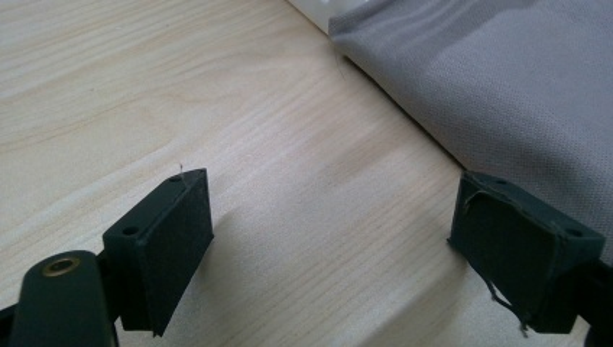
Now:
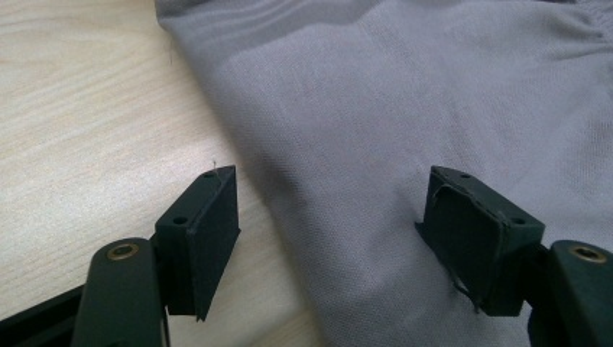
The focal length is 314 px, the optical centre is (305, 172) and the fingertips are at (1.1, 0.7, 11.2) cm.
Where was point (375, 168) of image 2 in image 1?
out of view
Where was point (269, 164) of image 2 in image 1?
[524, 148]
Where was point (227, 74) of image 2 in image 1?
[442, 71]
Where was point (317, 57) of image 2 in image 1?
[524, 39]
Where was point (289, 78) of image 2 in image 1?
[511, 62]
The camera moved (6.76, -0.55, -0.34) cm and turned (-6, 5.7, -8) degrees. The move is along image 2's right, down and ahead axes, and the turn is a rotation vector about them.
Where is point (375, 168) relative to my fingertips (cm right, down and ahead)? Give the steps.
Same point in image 1: out of view, so can't triangulate
Estimated depth: about 10.5 cm
Right of the camera = (x - centre x) * depth / focal length = (375 - 305) * 10.5 / 314 = 2.3 cm
Down from the camera = (y - centre y) * depth / focal length = (168 - 172) * 10.5 / 314 = -0.1 cm
Offset = (right, down, depth) - fingertips = (2.3, -0.1, 10.5) - (1.1, 0.7, 11.2) = (1.2, -0.8, -0.7) cm
Between the fingers? maybe
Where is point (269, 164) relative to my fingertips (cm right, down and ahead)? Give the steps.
Same point in image 1: (524, 148)
Lens distortion: small
Corrected for the turn = (524, 148) rotated by (6, -5.7, 8) degrees = (485, 144)
Disparity in x = 485 - 269 = 216 px
Pixels from centre = 485 - 305 = 180 px
Depth = (focal length * move right - pixels from centre * move ahead) / disparity = (314 * 6.76 - 180 * (-0.34)) / 216 = (2122.64 - (-61.2)) / 216 = 2183.84 / 216 = 10.1 cm
Right of the camera = (x - centre x) * depth / focal length = (269 - 305) * 10.1 / 314 = -1.2 cm
Down from the camera = (y - centre y) * depth / focal length = (164 - 172) * 10.1 / 314 = -0.3 cm
Offset = (right, down, depth) - fingertips = (-1.2, -0.3, 10.1) - (1.1, 0.7, 11.2) = (-2.3, -1.0, -1.1) cm
Between the fingers? maybe
